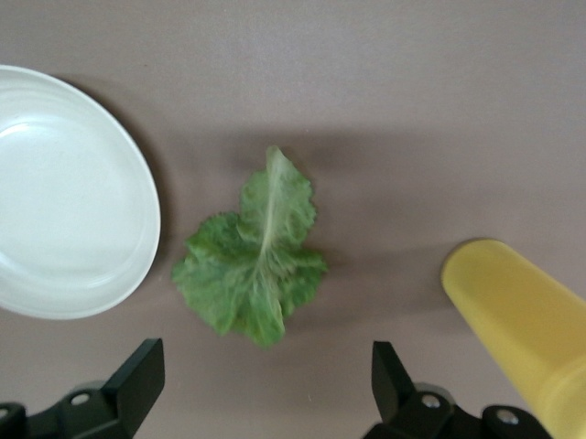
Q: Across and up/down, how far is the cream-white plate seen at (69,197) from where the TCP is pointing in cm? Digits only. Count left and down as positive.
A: (+17.3, -6.5)
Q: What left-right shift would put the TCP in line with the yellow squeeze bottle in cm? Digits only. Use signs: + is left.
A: -14.5
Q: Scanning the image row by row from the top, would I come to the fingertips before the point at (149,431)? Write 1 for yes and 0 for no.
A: 1
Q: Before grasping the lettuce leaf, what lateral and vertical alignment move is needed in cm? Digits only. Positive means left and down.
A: (+2.1, -0.8)
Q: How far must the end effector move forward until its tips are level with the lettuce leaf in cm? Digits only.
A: 12.9
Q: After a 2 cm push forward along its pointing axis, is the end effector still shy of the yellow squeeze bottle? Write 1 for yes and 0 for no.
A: 1
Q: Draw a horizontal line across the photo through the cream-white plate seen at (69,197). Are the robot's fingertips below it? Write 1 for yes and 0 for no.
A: 1
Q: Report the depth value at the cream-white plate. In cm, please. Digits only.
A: 28.7
